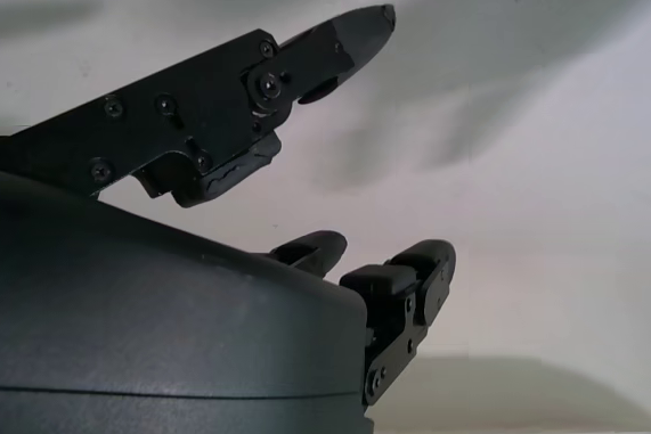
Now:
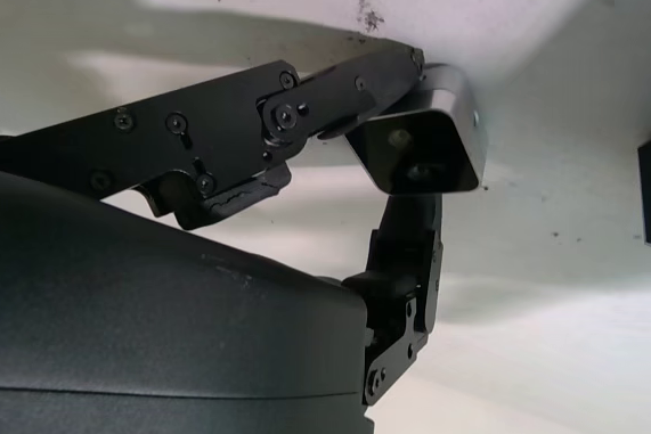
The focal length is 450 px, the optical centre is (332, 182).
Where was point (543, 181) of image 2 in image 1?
out of view
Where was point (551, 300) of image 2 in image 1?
[531, 88]
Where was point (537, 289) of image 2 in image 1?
[518, 80]
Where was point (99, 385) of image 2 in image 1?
on the gripper
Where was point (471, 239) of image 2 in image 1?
[451, 38]
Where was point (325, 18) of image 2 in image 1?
out of view
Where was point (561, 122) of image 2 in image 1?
out of view
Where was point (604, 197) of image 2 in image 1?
out of view
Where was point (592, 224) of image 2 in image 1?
out of view
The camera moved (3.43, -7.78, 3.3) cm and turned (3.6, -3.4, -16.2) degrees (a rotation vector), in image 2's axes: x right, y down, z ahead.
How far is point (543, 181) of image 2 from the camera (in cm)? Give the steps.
Match in image 1: out of view, so can't triangulate
Depth ≈ 18.5 cm
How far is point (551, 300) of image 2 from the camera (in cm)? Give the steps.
Match in image 1: (531, 88)
Lens distortion: small
With the camera's turn undone = (531, 88) rotated by (-3.6, 3.4, 16.2) degrees = (577, 179)
Parallax in y = 179 - 300 = -121 px
Pixels from centre = 179 - 182 = -3 px
Depth = (focal length × move down - pixels from centre × move ahead) / parallax = (450 × (-7.78) - (-3) × 3.3) / (-121) = (-3501 - (-9.9)) / (-121) = -3491.1 / (-121) = 28.9 cm
